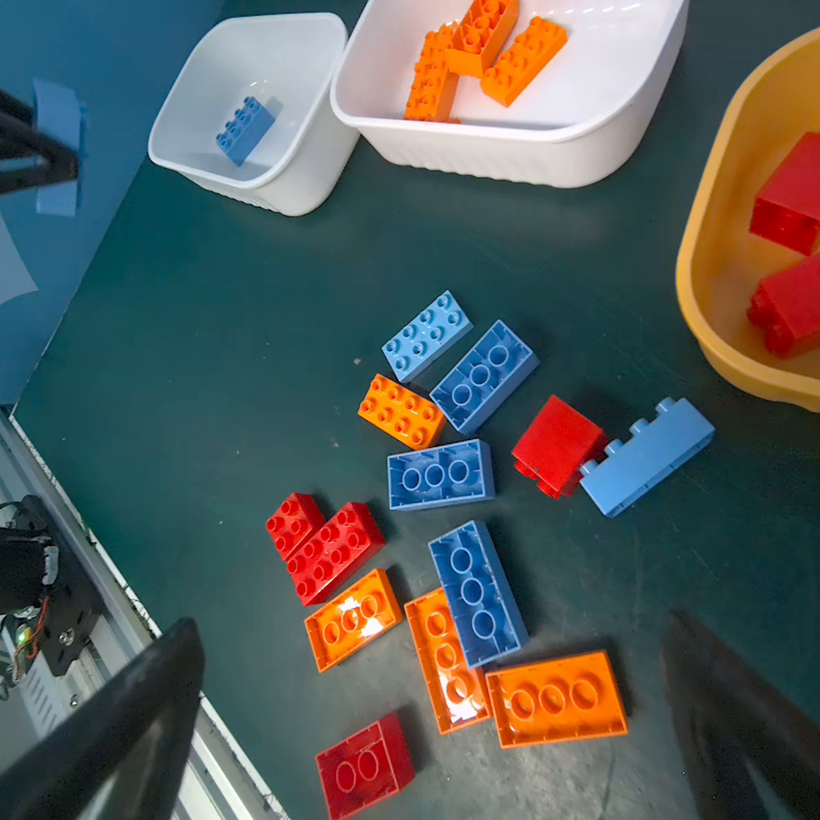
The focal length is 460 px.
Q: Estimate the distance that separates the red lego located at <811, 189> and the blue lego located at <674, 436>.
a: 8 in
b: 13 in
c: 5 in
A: c
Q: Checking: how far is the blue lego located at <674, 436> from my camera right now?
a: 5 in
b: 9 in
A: b
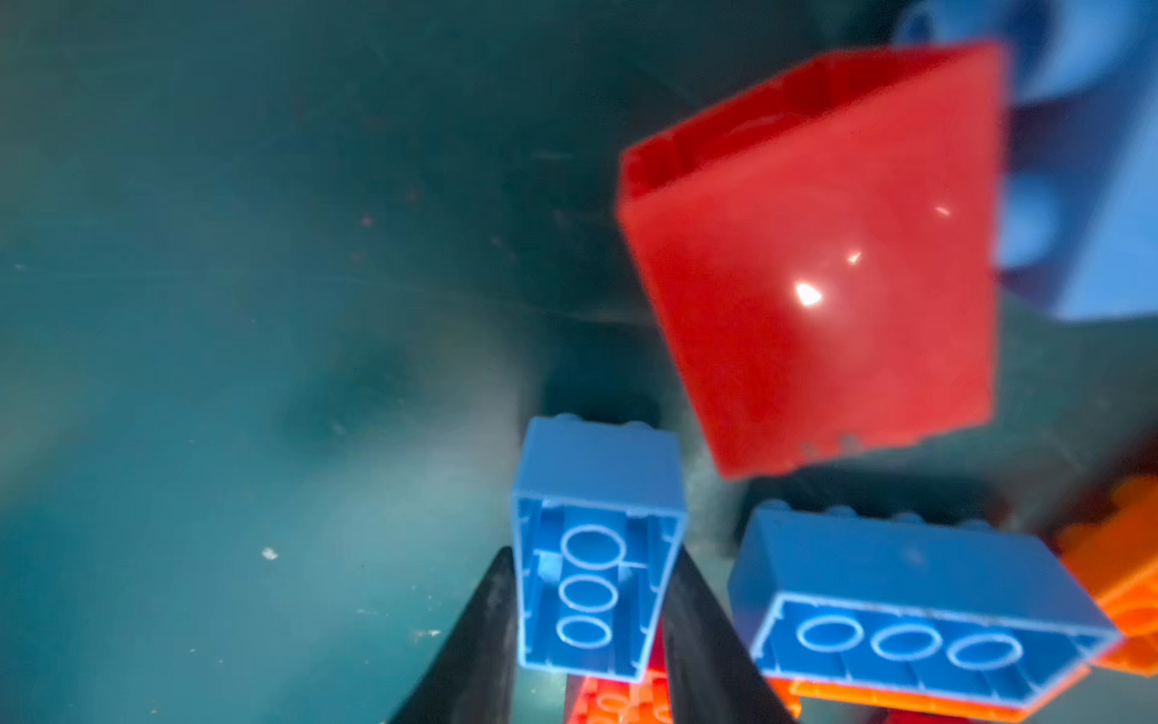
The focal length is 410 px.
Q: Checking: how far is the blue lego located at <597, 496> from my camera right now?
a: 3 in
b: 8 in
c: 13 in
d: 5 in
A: a
